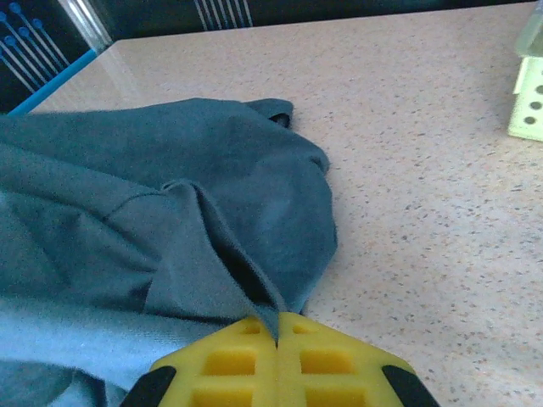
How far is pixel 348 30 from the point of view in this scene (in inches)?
20.47

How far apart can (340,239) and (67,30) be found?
83.8cm

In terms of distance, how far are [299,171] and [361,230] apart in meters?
0.077

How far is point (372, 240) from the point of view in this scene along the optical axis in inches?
10.83

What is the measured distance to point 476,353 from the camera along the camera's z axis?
8.11 inches

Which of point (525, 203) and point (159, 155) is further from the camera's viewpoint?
point (159, 155)

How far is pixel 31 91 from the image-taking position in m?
0.717

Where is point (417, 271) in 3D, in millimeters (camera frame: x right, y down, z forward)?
(109, 49, 248)

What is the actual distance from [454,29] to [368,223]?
344 millimetres

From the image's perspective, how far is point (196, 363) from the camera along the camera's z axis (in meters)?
0.065

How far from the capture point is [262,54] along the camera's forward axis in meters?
0.541

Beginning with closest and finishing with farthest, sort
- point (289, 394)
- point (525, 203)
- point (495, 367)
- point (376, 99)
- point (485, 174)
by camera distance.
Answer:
point (289, 394) → point (495, 367) → point (525, 203) → point (485, 174) → point (376, 99)

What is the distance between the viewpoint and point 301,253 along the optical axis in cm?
25.9

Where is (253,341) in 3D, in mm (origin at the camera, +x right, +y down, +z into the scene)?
(-4, 30, 73)

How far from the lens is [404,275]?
249mm

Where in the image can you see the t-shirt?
(170, 195)

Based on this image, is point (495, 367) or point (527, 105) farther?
point (527, 105)

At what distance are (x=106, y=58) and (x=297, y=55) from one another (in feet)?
1.530
